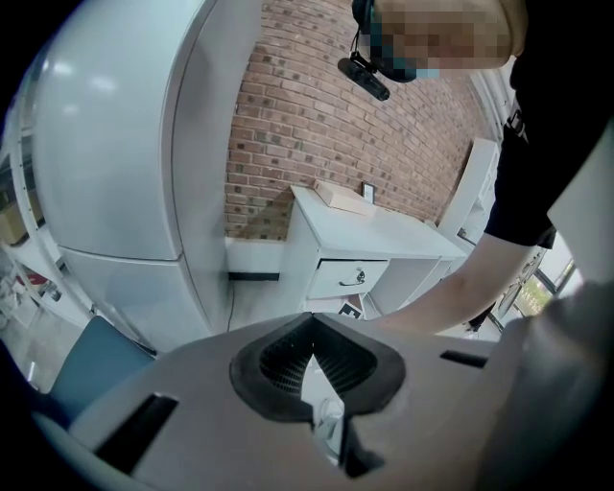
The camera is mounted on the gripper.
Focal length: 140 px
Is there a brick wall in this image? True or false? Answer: True
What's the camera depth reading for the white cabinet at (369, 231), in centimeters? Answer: ~51.6 cm
